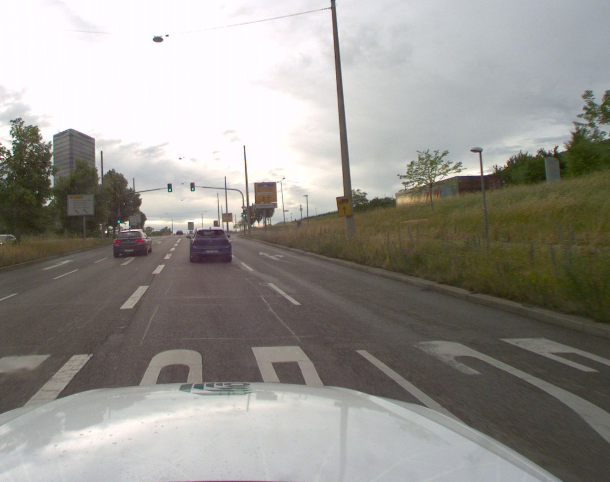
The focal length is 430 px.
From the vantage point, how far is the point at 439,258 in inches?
458

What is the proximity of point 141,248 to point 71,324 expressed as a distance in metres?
14.9

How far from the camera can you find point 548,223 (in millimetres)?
18957

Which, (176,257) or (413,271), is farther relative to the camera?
(176,257)

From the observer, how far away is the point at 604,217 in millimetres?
18497

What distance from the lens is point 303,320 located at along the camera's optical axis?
6.96m

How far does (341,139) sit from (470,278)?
12.5 m

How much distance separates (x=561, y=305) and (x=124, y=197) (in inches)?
2226

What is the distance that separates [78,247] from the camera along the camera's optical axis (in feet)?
93.9

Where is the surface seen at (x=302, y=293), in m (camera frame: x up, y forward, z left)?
(-1.12, 9.63, 0.16)

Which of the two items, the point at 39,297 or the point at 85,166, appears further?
the point at 85,166

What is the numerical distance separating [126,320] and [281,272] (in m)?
7.17

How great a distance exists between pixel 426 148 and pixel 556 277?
81.5 ft

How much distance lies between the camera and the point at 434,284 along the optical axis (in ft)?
34.1

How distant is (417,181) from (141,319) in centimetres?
2784

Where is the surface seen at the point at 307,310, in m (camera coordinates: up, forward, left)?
(-1.17, 7.71, 0.05)

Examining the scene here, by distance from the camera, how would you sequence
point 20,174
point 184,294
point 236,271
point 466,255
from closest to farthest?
point 184,294 < point 466,255 < point 236,271 < point 20,174

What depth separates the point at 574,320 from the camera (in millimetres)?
7051

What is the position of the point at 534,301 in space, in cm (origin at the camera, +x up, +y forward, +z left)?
(-93, 804, -353)

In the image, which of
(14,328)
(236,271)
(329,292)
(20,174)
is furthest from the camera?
(20,174)

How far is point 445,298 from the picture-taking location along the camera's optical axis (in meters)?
9.17

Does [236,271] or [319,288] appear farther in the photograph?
[236,271]

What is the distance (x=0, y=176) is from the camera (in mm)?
22636
